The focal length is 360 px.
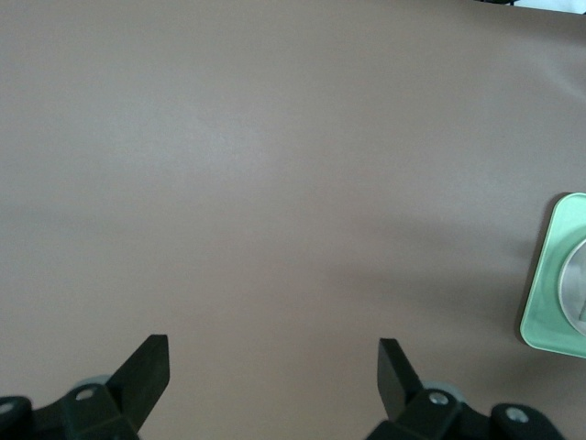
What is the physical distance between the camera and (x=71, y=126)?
592 mm

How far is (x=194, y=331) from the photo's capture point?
0.617m

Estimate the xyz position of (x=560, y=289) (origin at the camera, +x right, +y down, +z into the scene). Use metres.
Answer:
(0.436, 0.113, 0.568)

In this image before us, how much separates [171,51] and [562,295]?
2.457 ft

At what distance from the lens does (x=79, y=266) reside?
615 millimetres

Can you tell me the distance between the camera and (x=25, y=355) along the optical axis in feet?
2.082

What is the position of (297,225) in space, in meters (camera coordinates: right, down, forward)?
(0.008, 0.010, 0.592)

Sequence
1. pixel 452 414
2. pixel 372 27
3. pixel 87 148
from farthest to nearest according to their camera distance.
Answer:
pixel 87 148, pixel 372 27, pixel 452 414

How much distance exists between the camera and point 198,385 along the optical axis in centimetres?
62.6

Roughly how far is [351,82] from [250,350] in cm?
47.9

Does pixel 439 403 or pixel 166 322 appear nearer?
pixel 439 403

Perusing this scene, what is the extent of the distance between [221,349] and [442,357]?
15.07 inches

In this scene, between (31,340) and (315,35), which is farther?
(31,340)

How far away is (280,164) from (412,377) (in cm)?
49.2

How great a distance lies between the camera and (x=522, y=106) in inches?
22.05

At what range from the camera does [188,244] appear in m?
0.603

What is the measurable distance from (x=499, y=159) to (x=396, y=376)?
1.837 feet

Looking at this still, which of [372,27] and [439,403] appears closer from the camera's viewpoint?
[439,403]

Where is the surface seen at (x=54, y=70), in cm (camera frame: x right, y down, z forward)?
(-39.1, -24.6, 58.4)

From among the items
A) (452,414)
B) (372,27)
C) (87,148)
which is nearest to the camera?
(452,414)

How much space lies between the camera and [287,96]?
574mm

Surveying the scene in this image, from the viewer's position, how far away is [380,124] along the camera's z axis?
0.572 metres

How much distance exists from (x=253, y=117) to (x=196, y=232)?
212 millimetres
